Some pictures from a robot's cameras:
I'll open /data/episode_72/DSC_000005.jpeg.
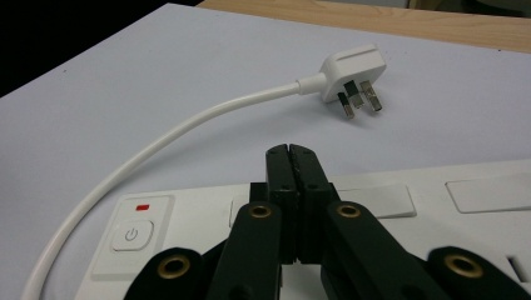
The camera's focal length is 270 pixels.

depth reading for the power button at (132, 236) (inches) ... 5
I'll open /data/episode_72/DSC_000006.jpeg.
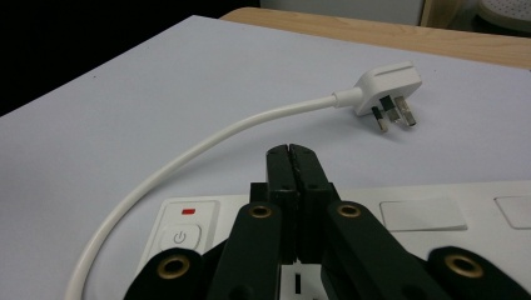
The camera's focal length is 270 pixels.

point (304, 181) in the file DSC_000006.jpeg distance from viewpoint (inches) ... 3
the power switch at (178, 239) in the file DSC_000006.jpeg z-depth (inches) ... 5
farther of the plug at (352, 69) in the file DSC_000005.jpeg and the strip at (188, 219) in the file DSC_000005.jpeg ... plug
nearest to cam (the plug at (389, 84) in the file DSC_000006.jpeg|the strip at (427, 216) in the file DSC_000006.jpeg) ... strip
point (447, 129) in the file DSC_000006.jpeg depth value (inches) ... 7
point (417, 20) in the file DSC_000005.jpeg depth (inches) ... 11
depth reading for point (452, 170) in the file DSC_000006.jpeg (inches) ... 6
